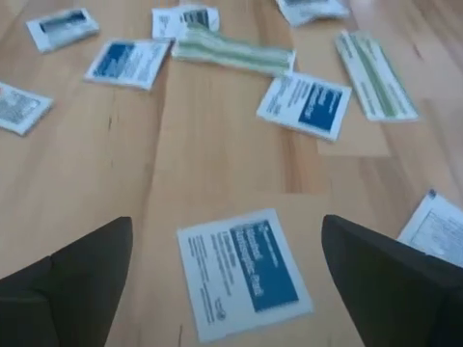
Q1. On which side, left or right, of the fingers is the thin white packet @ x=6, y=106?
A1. left

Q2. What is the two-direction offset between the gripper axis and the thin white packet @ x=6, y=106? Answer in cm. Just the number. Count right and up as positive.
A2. (-13.6, 2.7)

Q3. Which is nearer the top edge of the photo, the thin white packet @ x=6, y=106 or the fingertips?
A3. the thin white packet @ x=6, y=106

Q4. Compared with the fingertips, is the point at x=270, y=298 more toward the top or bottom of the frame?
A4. bottom

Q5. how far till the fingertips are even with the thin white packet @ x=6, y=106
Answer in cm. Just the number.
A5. 10.7

